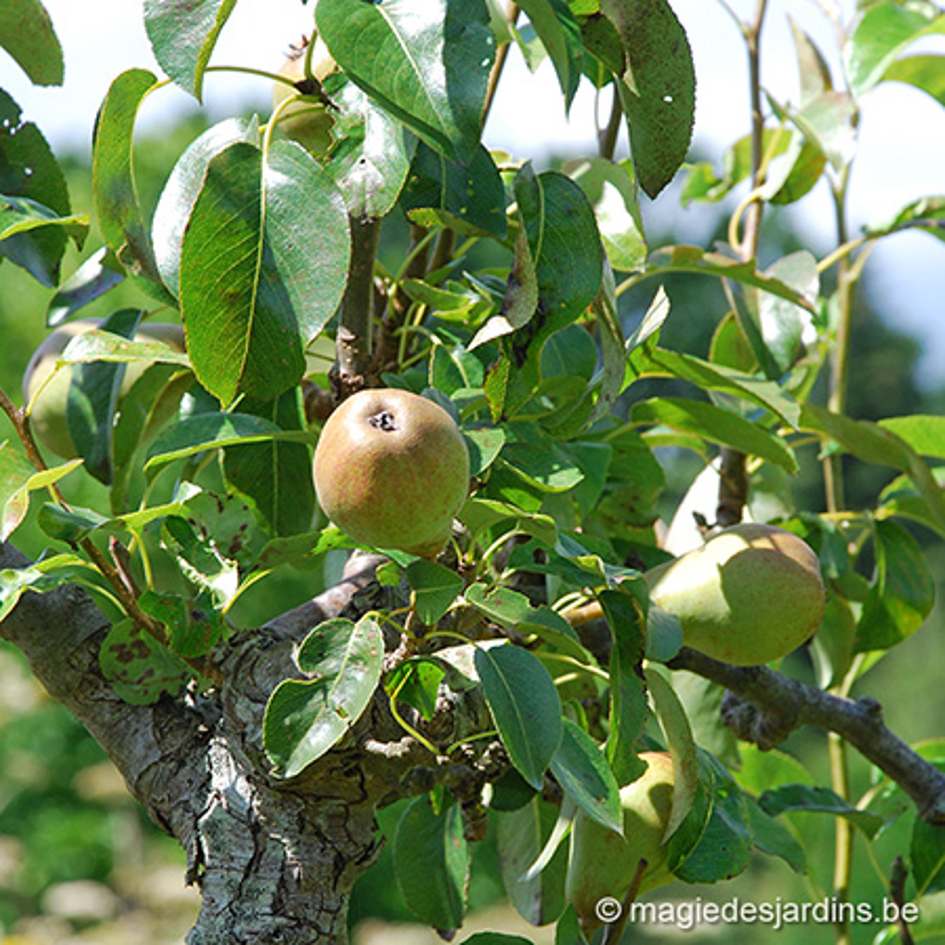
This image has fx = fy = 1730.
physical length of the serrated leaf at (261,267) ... 96 millimetres
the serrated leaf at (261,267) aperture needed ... 59 millimetres
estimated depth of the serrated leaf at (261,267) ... 621 millimetres
